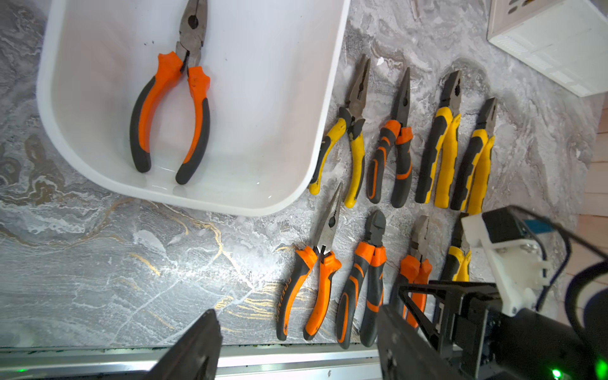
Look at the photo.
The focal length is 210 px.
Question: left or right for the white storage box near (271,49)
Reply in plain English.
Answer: Left!

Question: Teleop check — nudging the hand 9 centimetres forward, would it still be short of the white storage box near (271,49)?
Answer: yes

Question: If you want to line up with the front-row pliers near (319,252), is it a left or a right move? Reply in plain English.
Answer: Right for the front-row pliers near (319,252).

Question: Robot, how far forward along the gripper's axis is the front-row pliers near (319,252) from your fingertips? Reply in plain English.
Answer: Approx. 11.7 centimetres.

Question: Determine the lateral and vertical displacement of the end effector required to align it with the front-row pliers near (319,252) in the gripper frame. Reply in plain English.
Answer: It's 2.3 centimetres right and 6.9 centimetres down in the gripper's frame.

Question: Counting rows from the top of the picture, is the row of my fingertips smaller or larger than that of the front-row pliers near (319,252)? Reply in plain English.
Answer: The row number is larger for the fingertips.

